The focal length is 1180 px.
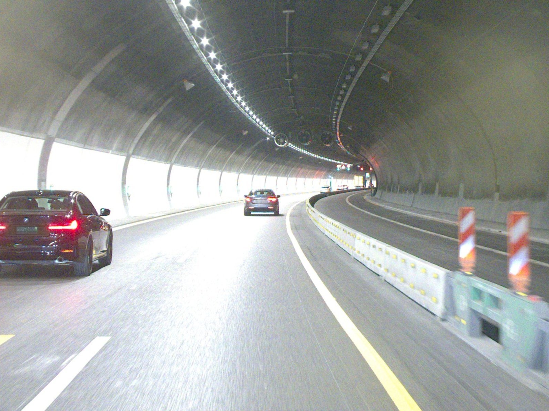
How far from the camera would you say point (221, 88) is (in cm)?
6553

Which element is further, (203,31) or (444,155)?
(444,155)

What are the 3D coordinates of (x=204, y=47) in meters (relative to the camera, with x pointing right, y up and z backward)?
(-2.80, 6.31, -47.00)

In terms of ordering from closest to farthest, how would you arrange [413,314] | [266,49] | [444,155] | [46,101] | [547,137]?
[413,314] → [46,101] → [547,137] → [266,49] → [444,155]

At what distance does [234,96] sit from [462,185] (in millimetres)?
18189

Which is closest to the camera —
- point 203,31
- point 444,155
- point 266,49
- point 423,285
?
point 423,285

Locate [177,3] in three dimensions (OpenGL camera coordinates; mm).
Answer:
(-2978, 6173, -36009)

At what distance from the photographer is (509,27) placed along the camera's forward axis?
1354 inches

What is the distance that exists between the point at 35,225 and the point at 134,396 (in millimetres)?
9783

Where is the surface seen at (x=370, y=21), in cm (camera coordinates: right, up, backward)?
(364, 698, -4475)

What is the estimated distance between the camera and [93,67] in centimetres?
3638

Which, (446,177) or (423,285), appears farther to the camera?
(446,177)

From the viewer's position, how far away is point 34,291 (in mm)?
17007

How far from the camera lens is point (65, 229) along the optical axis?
1799cm

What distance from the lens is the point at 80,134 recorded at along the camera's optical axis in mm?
41786

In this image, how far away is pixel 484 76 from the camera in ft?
140

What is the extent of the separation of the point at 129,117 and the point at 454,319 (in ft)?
125

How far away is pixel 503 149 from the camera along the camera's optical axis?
48.6 m

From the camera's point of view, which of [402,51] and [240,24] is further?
[402,51]

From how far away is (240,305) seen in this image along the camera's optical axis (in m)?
15.3

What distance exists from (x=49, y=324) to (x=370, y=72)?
48.3 m

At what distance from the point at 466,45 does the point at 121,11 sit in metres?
13.6

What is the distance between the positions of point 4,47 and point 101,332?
15866 mm
